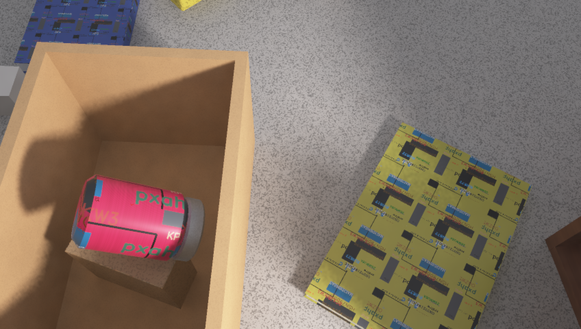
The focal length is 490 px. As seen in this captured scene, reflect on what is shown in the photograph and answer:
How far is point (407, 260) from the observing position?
0.533 m

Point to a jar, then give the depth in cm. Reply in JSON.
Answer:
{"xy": [137, 220], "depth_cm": 38.5}

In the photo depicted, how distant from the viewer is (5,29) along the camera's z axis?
68.9 centimetres

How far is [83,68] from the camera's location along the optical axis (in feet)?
1.575

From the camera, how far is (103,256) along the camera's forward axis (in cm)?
44.6

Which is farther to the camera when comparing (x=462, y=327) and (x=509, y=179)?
(x=509, y=179)

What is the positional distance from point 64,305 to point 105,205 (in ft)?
0.680

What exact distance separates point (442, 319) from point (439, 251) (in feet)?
0.238

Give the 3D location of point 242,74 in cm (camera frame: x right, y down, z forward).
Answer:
(-4.4, -8.3, 45.4)

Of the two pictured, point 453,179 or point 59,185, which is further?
point 453,179

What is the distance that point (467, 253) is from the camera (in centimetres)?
53.9

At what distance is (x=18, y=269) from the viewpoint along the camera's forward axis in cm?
43.0

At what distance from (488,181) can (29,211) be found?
0.489 meters

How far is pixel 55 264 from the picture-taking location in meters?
0.499

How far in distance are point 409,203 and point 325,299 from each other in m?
0.149

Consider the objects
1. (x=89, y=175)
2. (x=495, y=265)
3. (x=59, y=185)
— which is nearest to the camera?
(x=59, y=185)

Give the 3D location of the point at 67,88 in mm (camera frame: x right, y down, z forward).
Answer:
(-231, -79, 508)

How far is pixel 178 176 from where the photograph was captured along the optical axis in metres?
0.589
